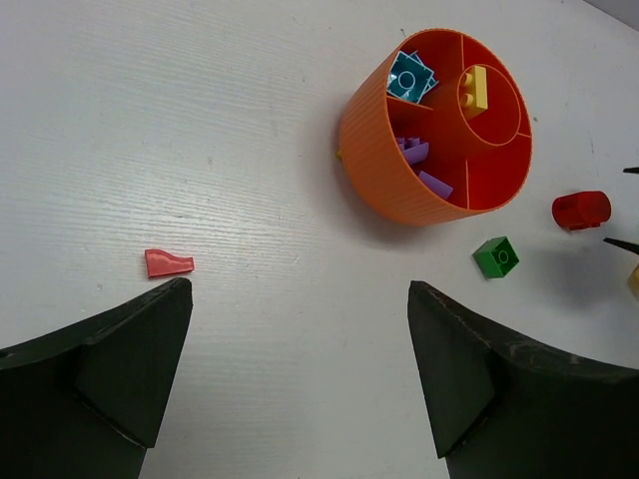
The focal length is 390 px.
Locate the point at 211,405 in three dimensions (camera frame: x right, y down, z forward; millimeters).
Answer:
(-75, 121, 291)

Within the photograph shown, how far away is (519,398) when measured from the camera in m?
0.07

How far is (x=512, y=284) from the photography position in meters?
0.43

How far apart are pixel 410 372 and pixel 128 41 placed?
369 mm

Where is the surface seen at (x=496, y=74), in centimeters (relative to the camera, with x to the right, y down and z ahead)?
(13.9, -12.7, 29.1)

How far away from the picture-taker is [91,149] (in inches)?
11.08

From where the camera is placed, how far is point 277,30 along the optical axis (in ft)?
1.17

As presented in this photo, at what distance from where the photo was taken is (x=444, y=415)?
10.6 centimetres

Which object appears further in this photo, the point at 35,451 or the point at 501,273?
the point at 501,273

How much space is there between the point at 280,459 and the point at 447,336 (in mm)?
256

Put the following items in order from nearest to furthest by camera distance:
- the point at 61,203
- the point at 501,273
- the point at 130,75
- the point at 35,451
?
the point at 35,451, the point at 61,203, the point at 130,75, the point at 501,273

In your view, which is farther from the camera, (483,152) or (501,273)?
(501,273)

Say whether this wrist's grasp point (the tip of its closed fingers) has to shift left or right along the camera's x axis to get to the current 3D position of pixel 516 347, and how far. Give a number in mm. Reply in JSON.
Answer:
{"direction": "right", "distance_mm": 48}

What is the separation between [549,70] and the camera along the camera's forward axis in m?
0.51

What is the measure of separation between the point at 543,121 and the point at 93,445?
566mm

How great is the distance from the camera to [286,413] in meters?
0.31

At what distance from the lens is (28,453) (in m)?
0.07

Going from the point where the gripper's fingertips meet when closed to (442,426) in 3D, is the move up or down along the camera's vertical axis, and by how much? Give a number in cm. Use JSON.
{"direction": "down", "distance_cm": 3.4}

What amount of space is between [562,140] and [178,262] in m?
0.50

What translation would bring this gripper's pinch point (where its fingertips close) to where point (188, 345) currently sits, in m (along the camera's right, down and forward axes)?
(-0.086, 0.059, 0.140)

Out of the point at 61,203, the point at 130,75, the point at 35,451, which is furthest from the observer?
the point at 130,75

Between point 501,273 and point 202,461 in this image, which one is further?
point 501,273

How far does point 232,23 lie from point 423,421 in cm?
39.8

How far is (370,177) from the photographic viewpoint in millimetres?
311

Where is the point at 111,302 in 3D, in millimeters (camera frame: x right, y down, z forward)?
(-141, 42, 273)

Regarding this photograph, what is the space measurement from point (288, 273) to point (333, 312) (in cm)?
5.4

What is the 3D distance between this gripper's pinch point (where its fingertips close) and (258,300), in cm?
17.3
